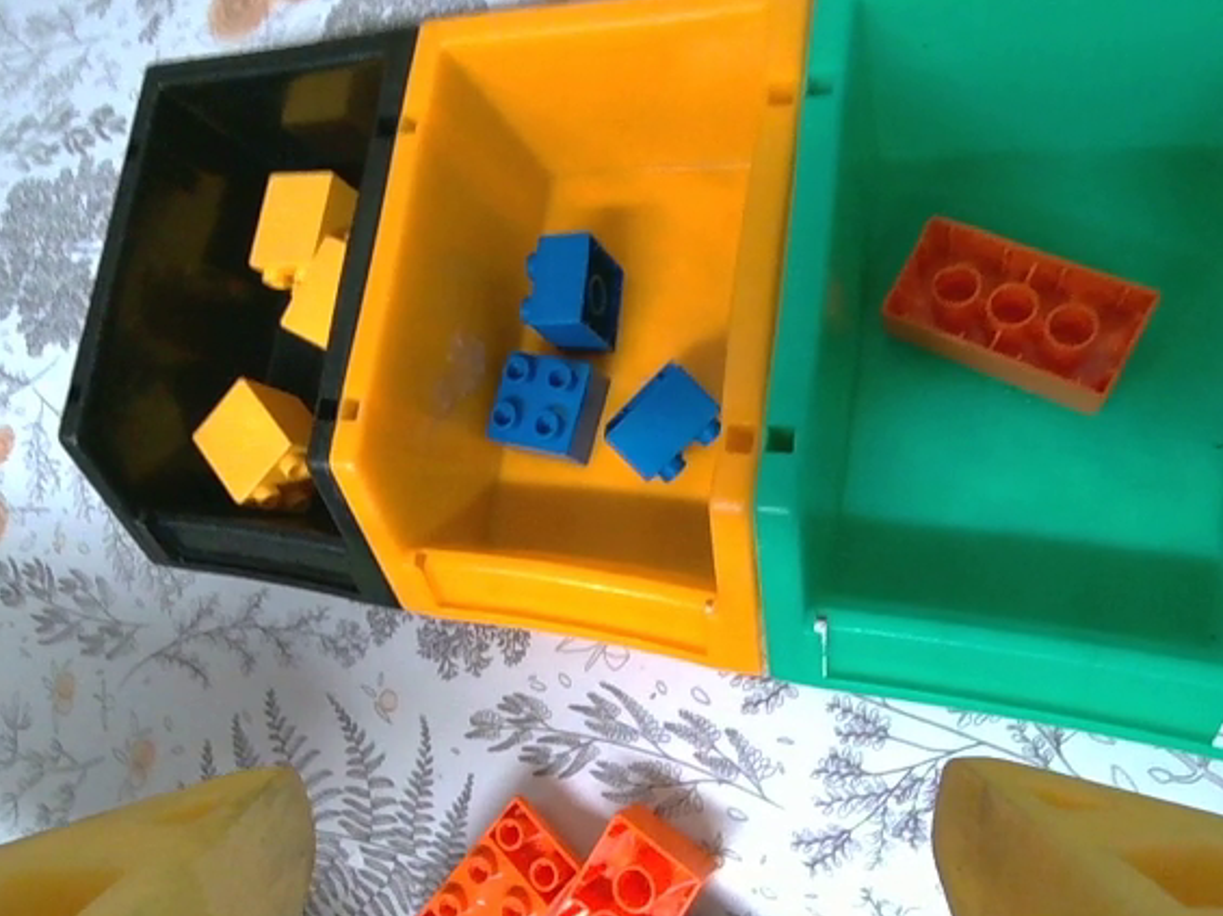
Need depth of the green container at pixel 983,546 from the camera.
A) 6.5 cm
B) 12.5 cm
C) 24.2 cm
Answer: C
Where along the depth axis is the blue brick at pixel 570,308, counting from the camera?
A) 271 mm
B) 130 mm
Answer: A
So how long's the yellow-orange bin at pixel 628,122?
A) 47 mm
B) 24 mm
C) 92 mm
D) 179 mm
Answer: D
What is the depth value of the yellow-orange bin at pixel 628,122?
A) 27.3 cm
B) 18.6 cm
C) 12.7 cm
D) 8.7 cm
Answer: A
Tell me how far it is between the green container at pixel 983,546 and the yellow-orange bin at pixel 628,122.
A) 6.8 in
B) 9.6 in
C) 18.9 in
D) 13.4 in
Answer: A
